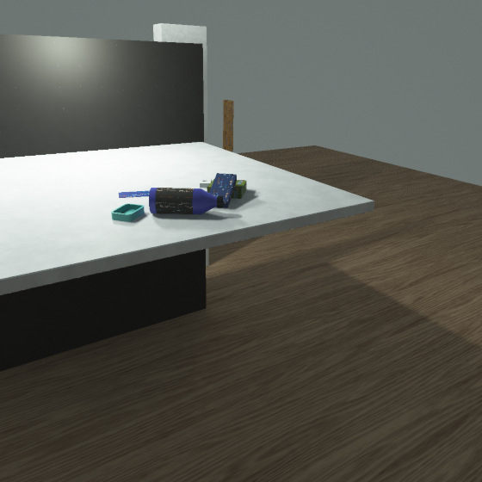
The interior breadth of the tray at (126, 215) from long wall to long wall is 4.5 cm.
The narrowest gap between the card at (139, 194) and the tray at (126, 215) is 10.8 cm.
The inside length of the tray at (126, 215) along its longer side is 6.6 cm.
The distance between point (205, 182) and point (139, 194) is 20.1 cm.
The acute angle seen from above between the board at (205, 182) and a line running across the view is 90 degrees.
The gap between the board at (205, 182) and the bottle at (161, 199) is 20.2 cm.
